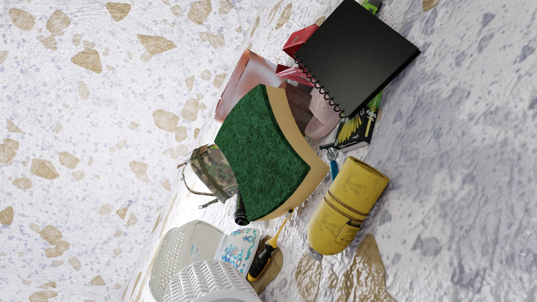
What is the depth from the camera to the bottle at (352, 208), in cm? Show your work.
Edges: (370, 165), (313, 258)
Real span parallel to the image plane ≈ 16.7 cm
Apparent span = √((370 − 313)² + (258 − 165)²) = 109 px
Focal length ≈ 380 px
Distance from the camera = focal length × real span ÷ apparent span = 380 × 16.7 ÷ 109 = 58.2 cm
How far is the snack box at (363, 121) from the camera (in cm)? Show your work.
Edges: (382, 91), (336, 149)
Real span parallel to the image plane ≈ 13.9 cm
Apparent span = √((382 − 336)² + (149 − 91)²) = 74 px
Distance from the camera = focal length × real span ÷ apparent span = 380 × 13.9 ÷ 74 = 71.4 cm
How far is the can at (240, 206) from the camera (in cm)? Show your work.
Edges: (238, 191), (247, 224)
Real span parallel to the image plane ≈ 9.8 cm
Apparent span = √((247 − 238)² + (224 − 191)²) = 34 px
Distance from the camera = focal length × real span ÷ apparent span = 380 × 9.8 ÷ 34 = 109.5 cm
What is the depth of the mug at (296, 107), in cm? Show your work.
Edges: (281, 83), (305, 135)
Real span parallel to the image plane ≈ 14.0 cm
Apparent span = √((305 − 281)² + (135 − 83)²) = 57 px
Distance from the camera = focal length × real span ÷ apparent span = 380 × 14.0 ÷ 57 = 93.3 cm
